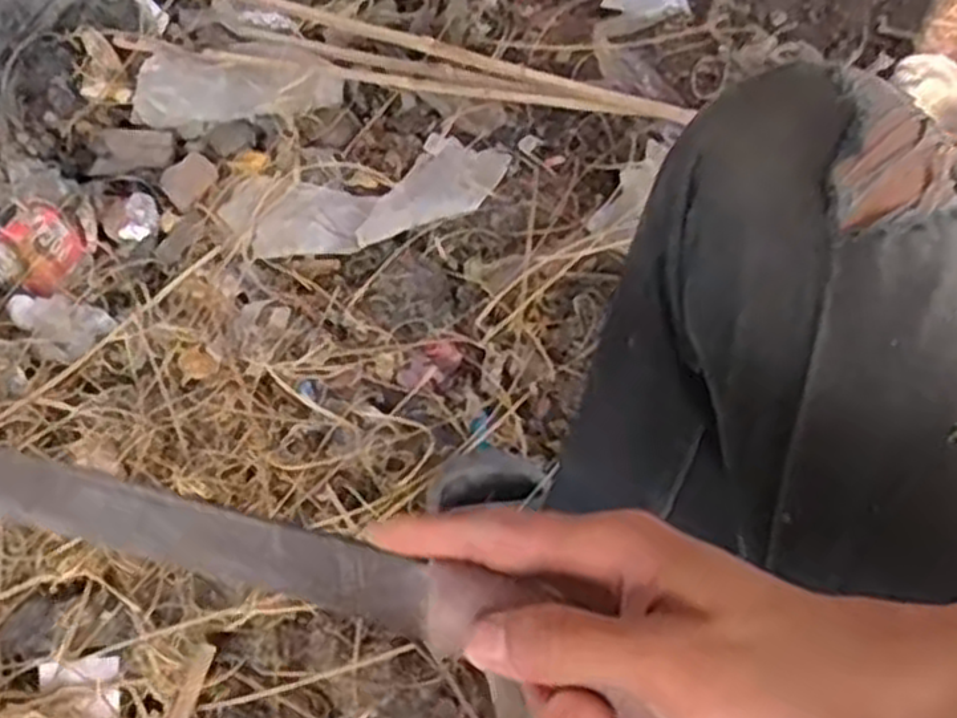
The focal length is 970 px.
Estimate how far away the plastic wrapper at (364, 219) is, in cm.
103.8
